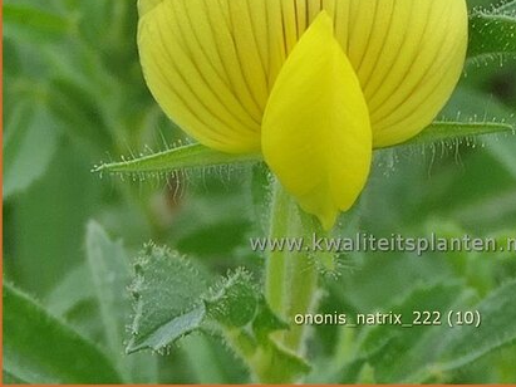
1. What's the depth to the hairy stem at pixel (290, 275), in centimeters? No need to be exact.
Roughly 10 cm from the viewpoint.
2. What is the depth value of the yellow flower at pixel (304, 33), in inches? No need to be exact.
4 in, roughly.
